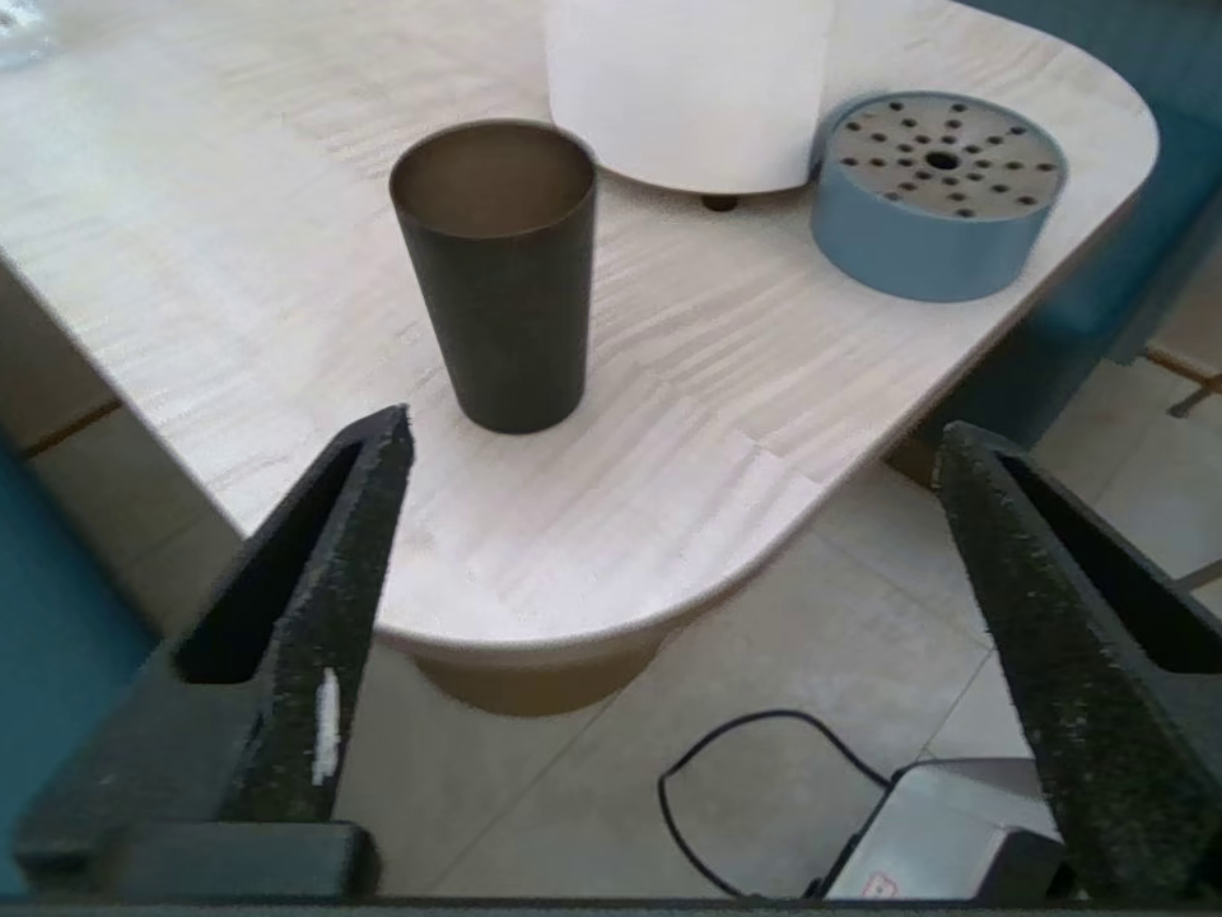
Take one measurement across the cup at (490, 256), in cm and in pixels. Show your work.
Real size ≈ 14.0 cm
Edges: (484, 426), (495, 119)
Apparent size = √((495 - 484)² + (426 - 119)²) = 307 px
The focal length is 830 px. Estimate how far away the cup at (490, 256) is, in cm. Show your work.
Depth = focal length × real size / apparent size = 830 × 14.0 / 307 = 37.9 cm
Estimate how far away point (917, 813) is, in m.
0.867
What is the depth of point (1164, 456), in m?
1.314
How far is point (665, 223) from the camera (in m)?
0.523
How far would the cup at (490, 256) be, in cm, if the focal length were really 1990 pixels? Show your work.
Depth = focal length × real size / apparent size = 1990 × 14.0 / 307 = 90.7 cm
